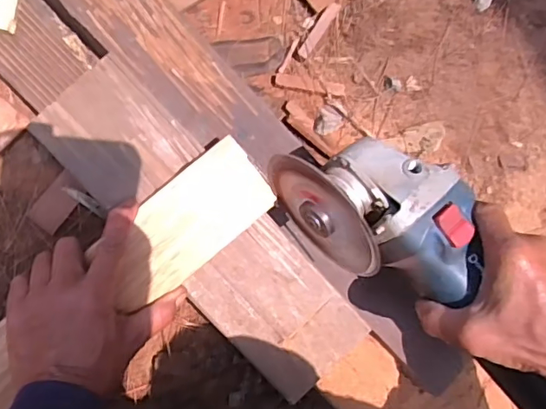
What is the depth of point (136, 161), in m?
0.395
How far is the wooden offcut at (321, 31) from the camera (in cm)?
48.5
